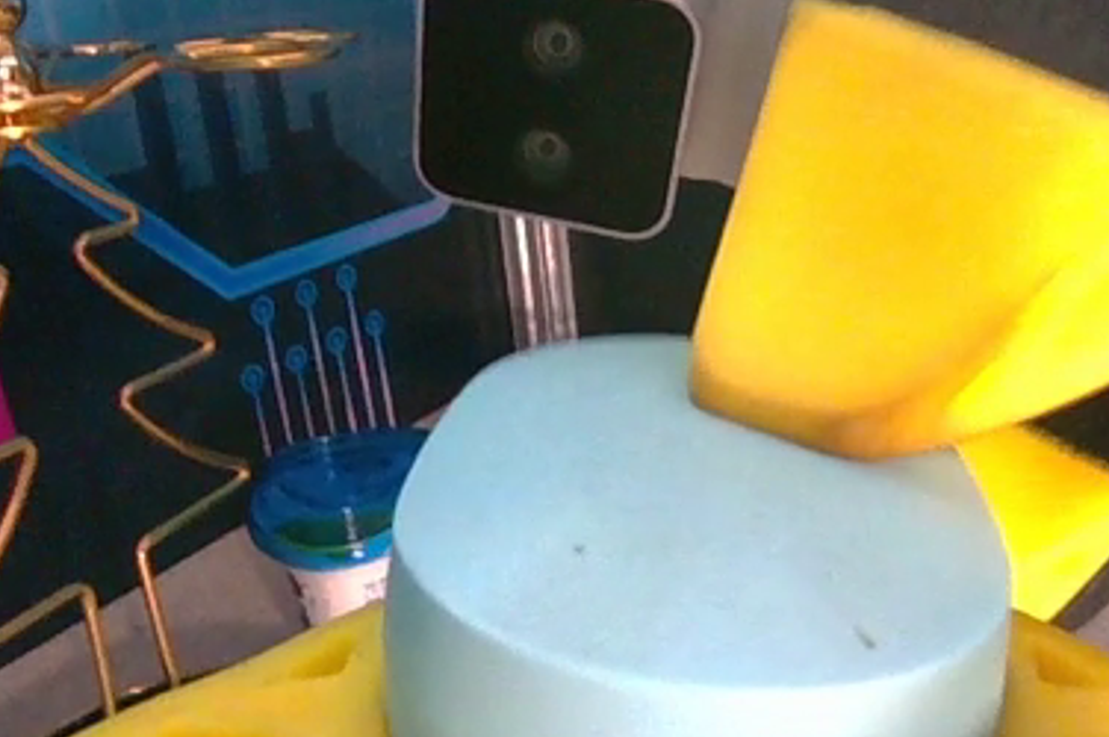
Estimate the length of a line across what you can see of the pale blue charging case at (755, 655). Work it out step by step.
True size ~ 3.6 cm
Endpoints: (387, 655), (1007, 655)
Size in pixels = 1007 - 387 = 620 px
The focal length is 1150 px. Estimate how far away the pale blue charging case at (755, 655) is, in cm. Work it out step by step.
Distance = focal length * true size / size in pixels = 1150 * 3.6 / 620 = 6.7 cm
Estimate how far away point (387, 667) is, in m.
0.07
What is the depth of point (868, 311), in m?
0.08
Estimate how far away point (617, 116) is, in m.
0.17
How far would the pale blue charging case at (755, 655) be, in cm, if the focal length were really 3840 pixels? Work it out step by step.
Distance = focal length * true size / size in pixels = 3840 * 3.6 / 620 = 22.3 cm
